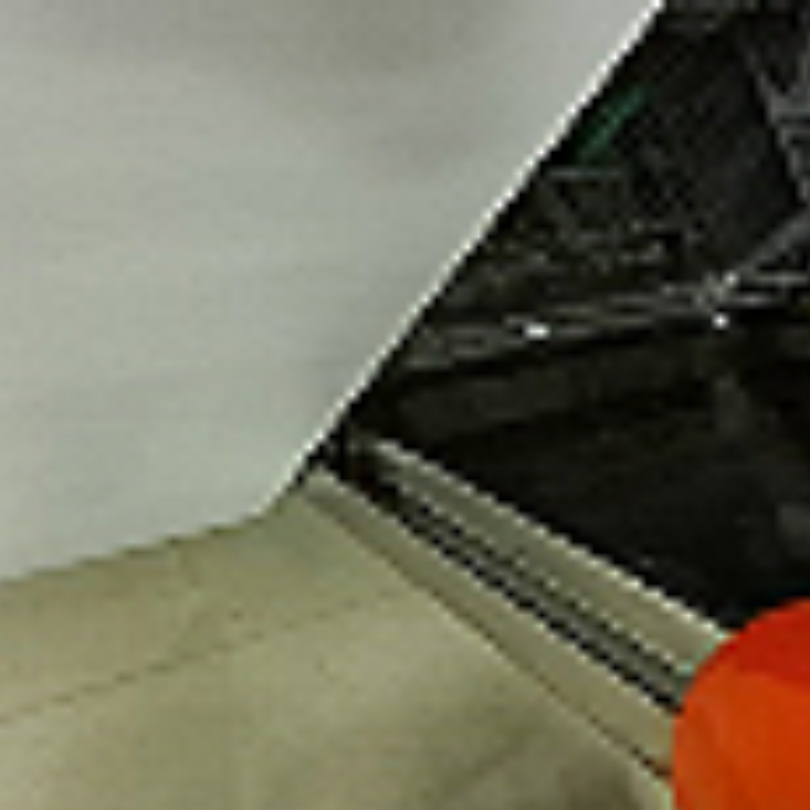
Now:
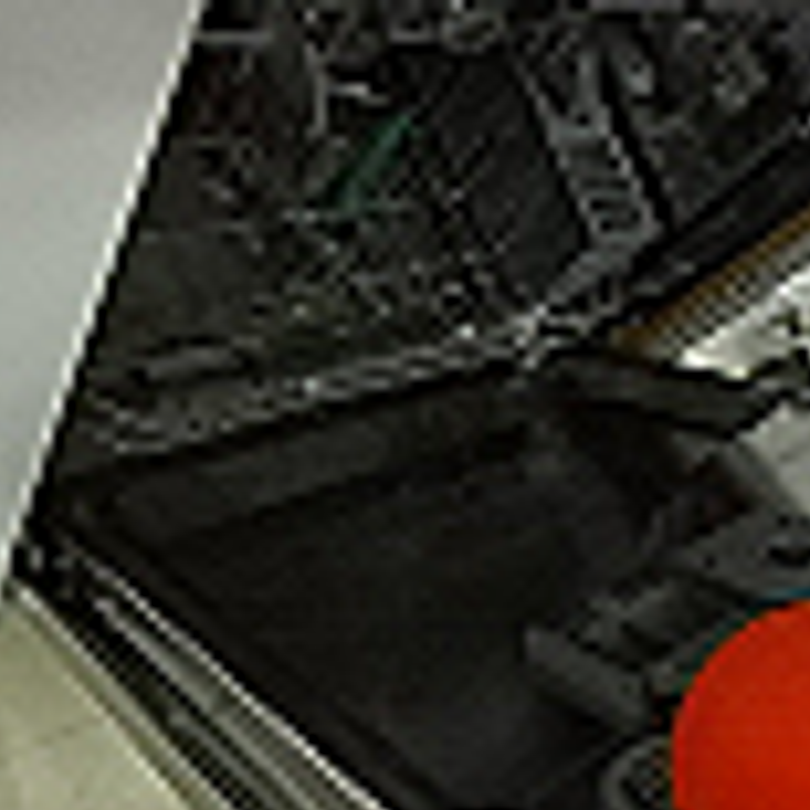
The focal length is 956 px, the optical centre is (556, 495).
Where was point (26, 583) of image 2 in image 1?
[325, 467]
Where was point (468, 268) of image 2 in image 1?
[672, 233]
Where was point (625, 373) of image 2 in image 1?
out of view
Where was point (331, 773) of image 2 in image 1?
[639, 588]
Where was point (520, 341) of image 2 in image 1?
[721, 300]
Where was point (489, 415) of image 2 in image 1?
[694, 362]
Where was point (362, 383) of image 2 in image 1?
[587, 326]
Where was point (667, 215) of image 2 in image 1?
out of view
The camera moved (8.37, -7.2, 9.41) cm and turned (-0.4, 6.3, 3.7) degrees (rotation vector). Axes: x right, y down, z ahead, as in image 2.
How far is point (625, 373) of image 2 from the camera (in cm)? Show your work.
Match in image 1: out of view, so can't triangulate
Depth by eye: about 91.6 cm
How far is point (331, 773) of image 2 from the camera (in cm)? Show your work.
Match in image 1: (639, 588)
Lens distortion: small
With the camera's turn undone = (639, 588) rotated by (0.4, -6.3, -3.7) degrees = (539, 579)
Shift in x = 539 - 331 = 208 px
Pixels from centre = 539 - 556 = -17 px
Depth = (focal length * move right - pixels from centre * move ahead) / shift = (956 * 8.37 - (-17) * 9.41) / 208 = (8001.72 - (-159.97)) / 208 = 8161.69 / 208 = 39.2 cm
